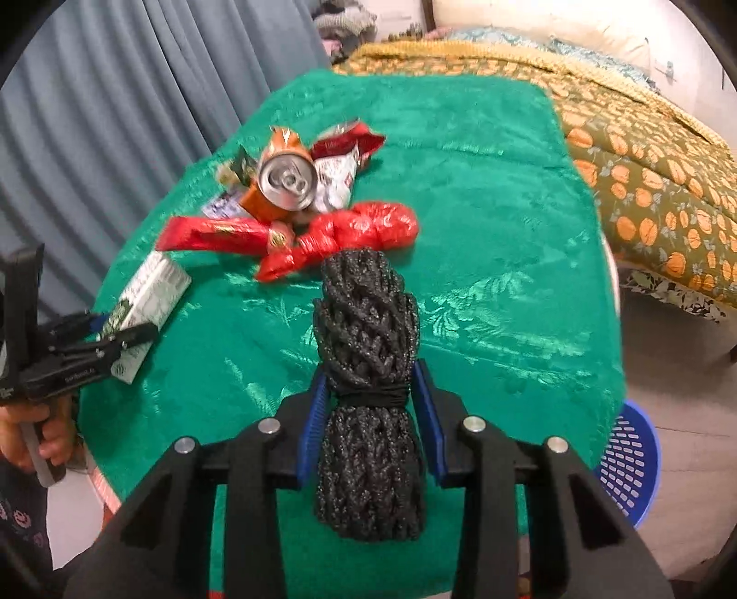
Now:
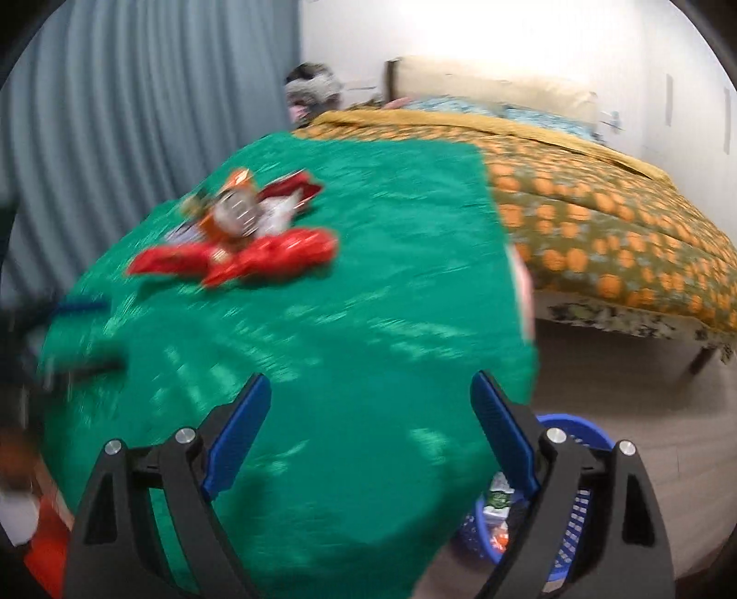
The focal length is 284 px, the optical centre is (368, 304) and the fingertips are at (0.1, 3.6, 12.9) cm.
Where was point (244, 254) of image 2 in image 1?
[305, 240]
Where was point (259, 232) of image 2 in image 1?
[316, 204]
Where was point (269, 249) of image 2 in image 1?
[335, 233]
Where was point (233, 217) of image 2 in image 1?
[284, 189]
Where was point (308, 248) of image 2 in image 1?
[383, 233]
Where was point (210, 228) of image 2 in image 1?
[257, 202]
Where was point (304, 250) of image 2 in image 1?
[378, 235]
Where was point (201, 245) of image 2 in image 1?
[248, 222]
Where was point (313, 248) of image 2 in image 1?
[389, 232]
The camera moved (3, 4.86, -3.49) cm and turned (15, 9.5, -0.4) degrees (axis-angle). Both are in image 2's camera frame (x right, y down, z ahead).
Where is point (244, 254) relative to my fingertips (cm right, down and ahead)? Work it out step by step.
In image 1: (305, 240)
Lens distortion: small
With the camera's turn undone = (305, 240) rotated by (-15, -9.5, 0.4) degrees = (255, 314)
Shift in y = 314 − 254 = 60 px
Pixels from centre = 314 − 304 = 10 px
Depth = (focal length × move down − pixels from centre × move ahead) / shift = (284 × 4.86 − 10 × (-3.49)) / 60 = (1380.24 − (-34.9)) / 60 = 1415.14 / 60 = 23.6 cm
Right of the camera ≈ -11.1 cm
Down from the camera ≈ -4.5 cm
From the fingertips = (right, down, depth) − fingertips = (-11.1, -4.5, 23.6) − (0.1, 3.6, 12.9) = (-11.2, -8.1, 10.7) cm
Between the fingers? no
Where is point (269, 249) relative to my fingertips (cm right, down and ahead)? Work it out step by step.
In image 1: (335, 233)
Lens distortion: small
With the camera's turn undone = (335, 233) rotated by (-15, -9.5, 0.4) degrees = (288, 307)
Shift in y = 307 − 249 = 58 px
Pixels from centre = 307 − 304 = 3 px
Depth = (focal length × move down − pixels from centre × move ahead) / shift = (284 × 4.86 − 3 × (-3.49)) / 58 = (1380.24 − (-10.47)) / 58 = 1390.71 / 58 = 24.0 cm
Right of the camera ≈ -8.9 cm
Down from the camera ≈ -4.9 cm
From the fingertips = (right, down, depth) − fingertips = (-8.9, -4.9, 24.0) − (0.1, 3.6, 12.9) = (-9.0, -8.5, 11.1) cm
Between the fingers? no
